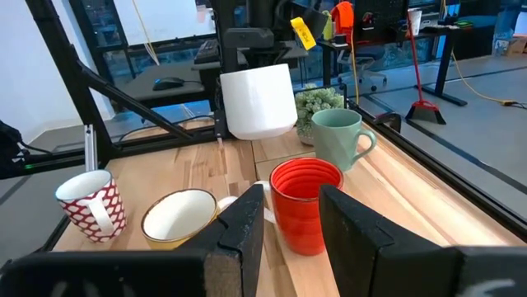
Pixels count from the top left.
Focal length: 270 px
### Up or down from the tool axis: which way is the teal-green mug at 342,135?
Down.

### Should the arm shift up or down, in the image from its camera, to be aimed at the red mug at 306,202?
Down.

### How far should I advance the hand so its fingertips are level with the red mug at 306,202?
15.1 centimetres.

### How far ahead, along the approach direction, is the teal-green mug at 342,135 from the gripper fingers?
33.2 centimetres.

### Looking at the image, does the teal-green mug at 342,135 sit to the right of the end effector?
Yes.

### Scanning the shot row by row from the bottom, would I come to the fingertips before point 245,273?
No.

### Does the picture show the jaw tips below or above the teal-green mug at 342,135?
Below.

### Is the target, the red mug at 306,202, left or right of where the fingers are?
Right.

